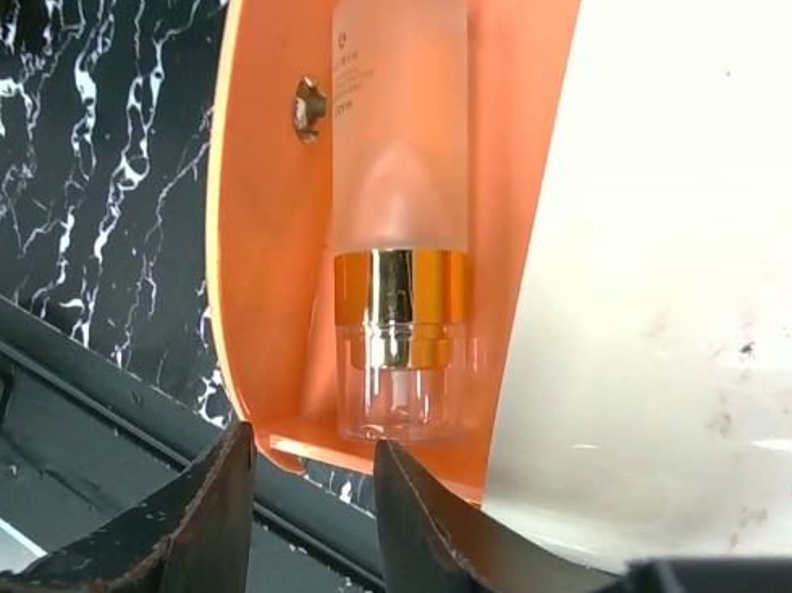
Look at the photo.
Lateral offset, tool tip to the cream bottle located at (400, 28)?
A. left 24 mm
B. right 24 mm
B

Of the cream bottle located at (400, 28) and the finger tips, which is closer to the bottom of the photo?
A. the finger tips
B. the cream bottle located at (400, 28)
A

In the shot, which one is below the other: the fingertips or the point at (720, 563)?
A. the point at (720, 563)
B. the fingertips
A

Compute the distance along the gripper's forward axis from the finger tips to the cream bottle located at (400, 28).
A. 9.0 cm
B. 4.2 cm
A

